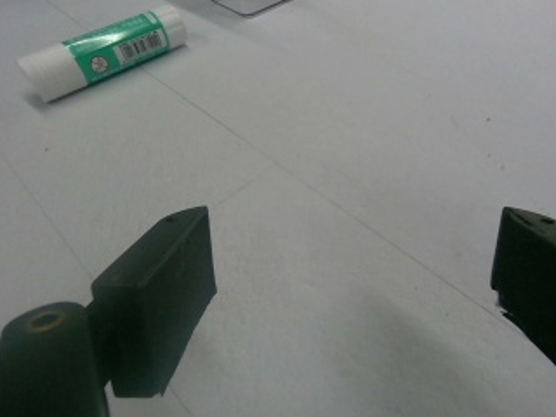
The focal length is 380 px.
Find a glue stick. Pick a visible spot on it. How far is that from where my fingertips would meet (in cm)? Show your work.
Where the fingertips would meet: at (348, 237), depth ≈ 11.2 cm
Glue stick: at (103, 52), depth ≈ 21.9 cm
Ahead = object depth − fingertip depth = 21.9 − 11.2 = 10.7 cm
Right of the fingertips ≈ -13.5 cm
Down from the fingertips ≈ -10.0 cm
Total distance = √(ahead² + right² + down²) = √(10.7² + (-13.5)² + (-10.0)²) = 19.9 cm
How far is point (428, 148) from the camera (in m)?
0.19
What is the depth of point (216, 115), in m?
0.21
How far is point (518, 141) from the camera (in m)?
0.19
